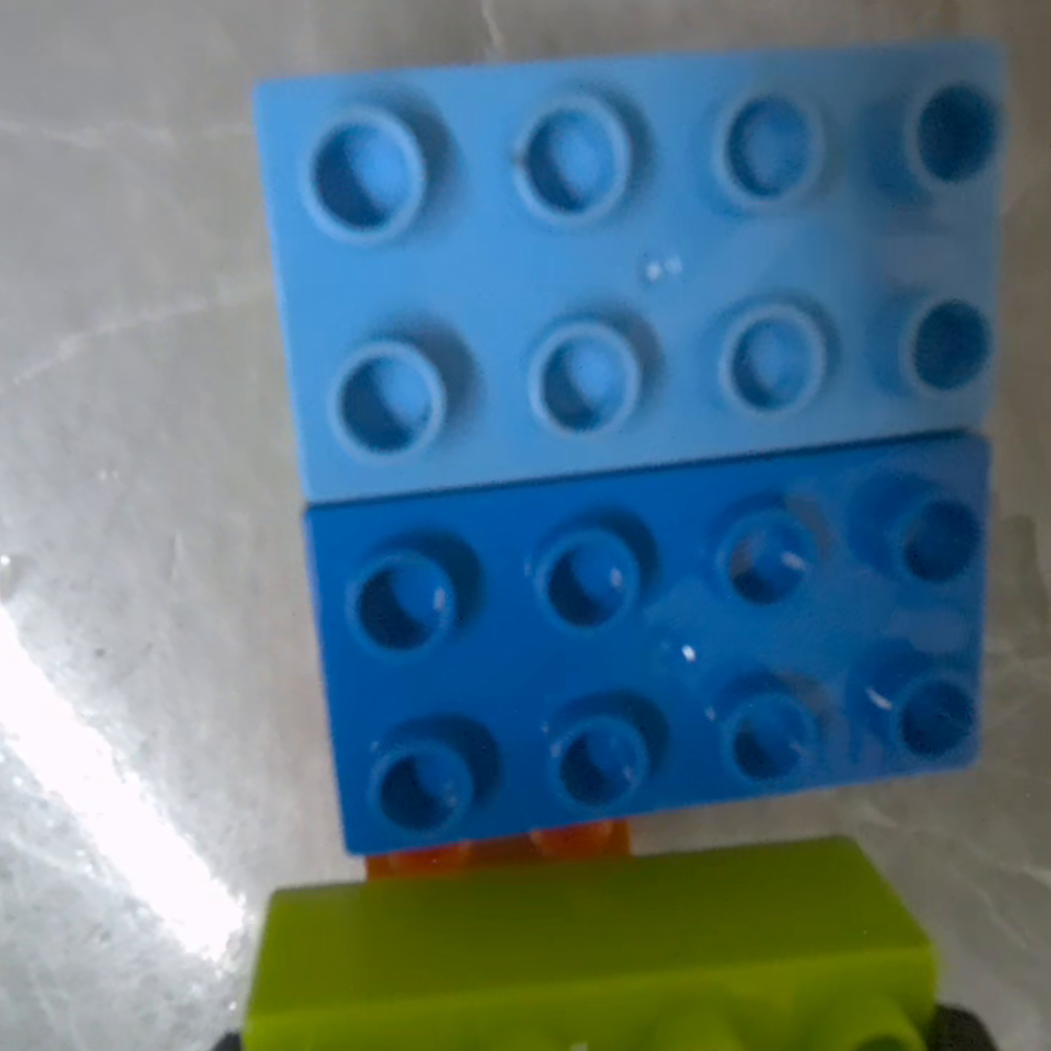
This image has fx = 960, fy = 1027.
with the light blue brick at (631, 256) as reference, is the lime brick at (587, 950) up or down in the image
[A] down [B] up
A
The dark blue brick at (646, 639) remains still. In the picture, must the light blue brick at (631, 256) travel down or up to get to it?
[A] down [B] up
A
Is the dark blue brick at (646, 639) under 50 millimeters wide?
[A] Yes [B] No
A
